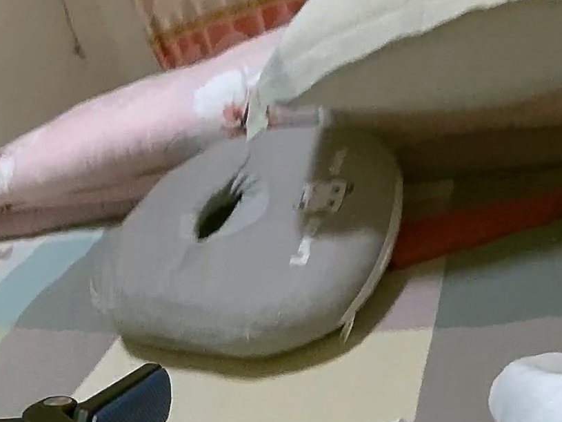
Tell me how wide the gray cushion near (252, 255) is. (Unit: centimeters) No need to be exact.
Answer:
32 centimeters
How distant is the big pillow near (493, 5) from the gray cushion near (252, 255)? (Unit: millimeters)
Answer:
284 millimeters
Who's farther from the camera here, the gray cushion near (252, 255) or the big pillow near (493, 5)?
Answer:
the gray cushion
